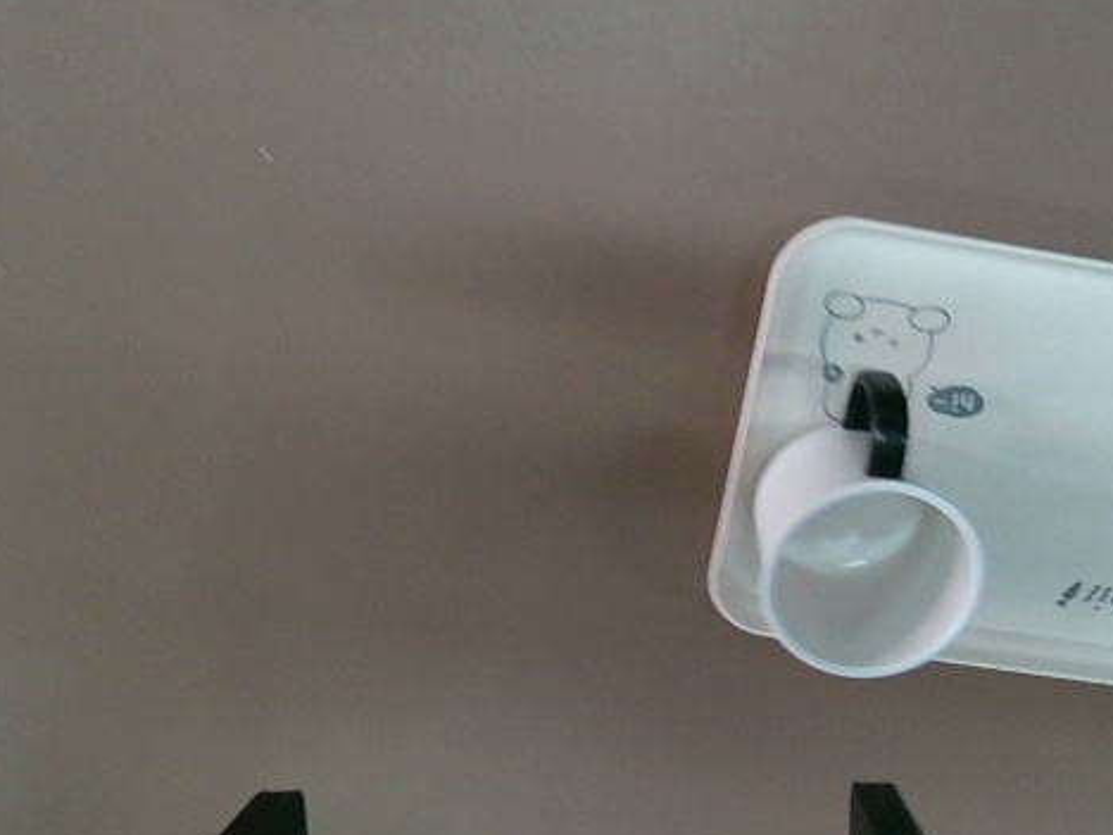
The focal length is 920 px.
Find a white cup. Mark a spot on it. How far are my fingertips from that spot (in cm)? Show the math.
Where the fingertips would meet: pixel (584, 808), depth ~ 16.4 cm
White cup: pixel (869, 586), depth ~ 46.9 cm
Forward = object depth - fingertip depth = 46.9 - 16.4 = 30.5 cm
Right of the fingertips ~ 12.6 cm
Down from the fingertips ~ 0.2 cm
Total distance = sqrt(forward**2 + right**2 + down**2) = sqrt(30.5**2 + 12.6**2 + 0.2**2) = 33.0 cm
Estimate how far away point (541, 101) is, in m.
0.402
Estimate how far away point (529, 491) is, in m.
0.471
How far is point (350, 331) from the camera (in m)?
0.442
